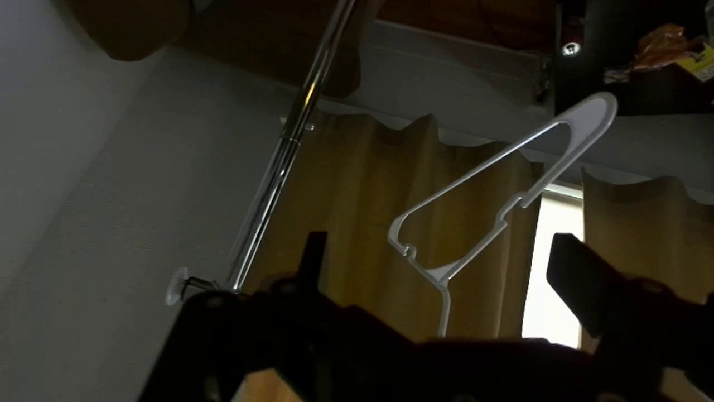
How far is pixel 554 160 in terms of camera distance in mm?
1655

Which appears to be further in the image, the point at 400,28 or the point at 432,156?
the point at 400,28

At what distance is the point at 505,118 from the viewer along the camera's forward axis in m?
1.81

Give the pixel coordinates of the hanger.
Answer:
(585, 120)

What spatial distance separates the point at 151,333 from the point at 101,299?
21.9cm

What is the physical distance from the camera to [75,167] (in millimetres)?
1540

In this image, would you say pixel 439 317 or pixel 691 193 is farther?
pixel 691 193

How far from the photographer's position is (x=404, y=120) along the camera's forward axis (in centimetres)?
174.6

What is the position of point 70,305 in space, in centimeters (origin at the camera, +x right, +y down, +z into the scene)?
(-99.4, 35.0, 140.2)

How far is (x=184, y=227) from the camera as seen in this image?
151.4cm

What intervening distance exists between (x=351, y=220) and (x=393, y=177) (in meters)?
0.24

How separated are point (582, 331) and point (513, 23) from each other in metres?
1.35

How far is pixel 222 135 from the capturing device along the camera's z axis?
65.86 inches

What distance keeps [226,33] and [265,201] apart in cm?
127.5

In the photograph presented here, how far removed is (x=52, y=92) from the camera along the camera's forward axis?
134.5 centimetres

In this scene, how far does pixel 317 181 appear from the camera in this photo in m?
1.45

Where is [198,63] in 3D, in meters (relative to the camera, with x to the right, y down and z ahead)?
(-0.721, -0.619, 1.822)

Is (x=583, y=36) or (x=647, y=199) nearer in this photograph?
(x=583, y=36)
